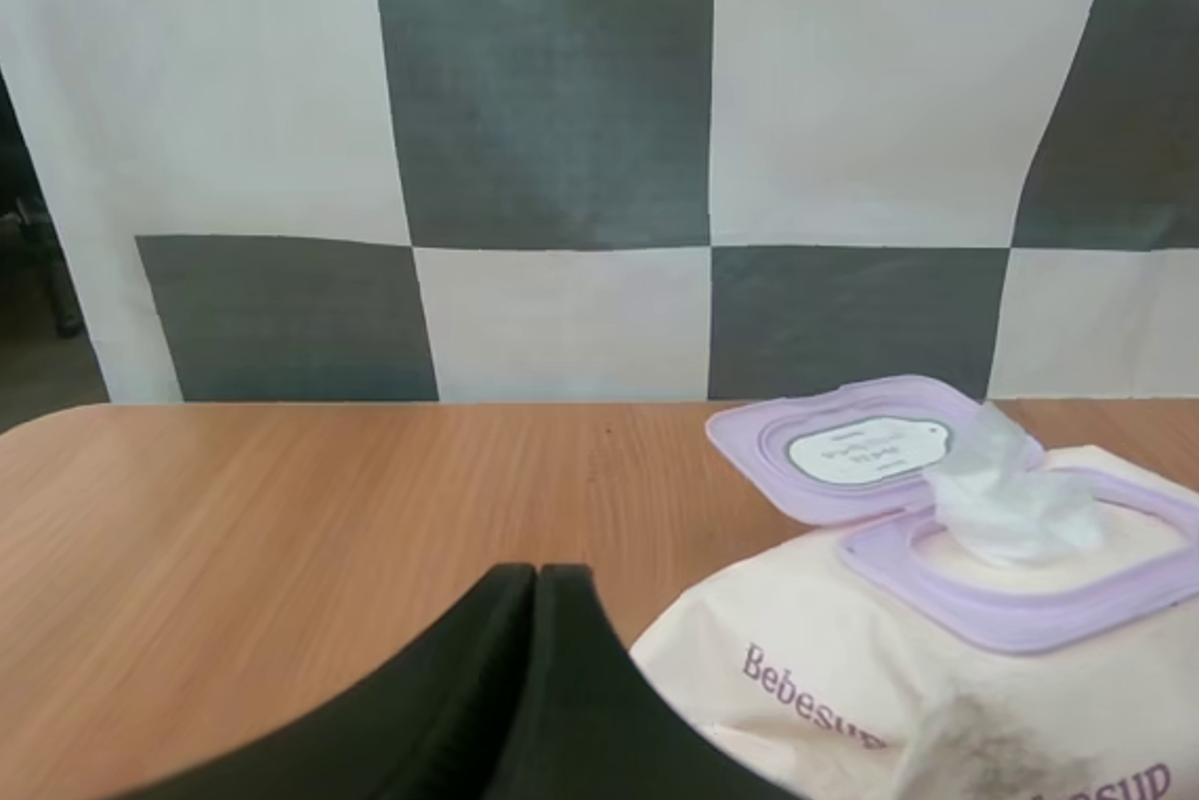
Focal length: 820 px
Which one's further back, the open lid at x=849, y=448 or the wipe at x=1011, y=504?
The open lid
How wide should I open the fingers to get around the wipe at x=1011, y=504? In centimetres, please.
4.2 centimetres
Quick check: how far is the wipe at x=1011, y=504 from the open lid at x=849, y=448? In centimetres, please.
6.8 centimetres
